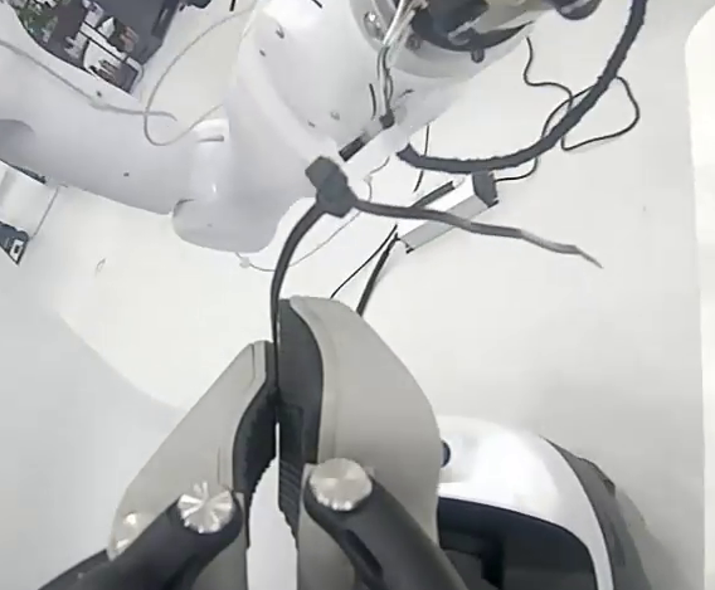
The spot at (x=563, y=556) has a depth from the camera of 79.3 cm.
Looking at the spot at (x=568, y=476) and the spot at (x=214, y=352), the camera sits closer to the spot at (x=568, y=476).
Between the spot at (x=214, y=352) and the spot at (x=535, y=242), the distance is 123.8 cm.
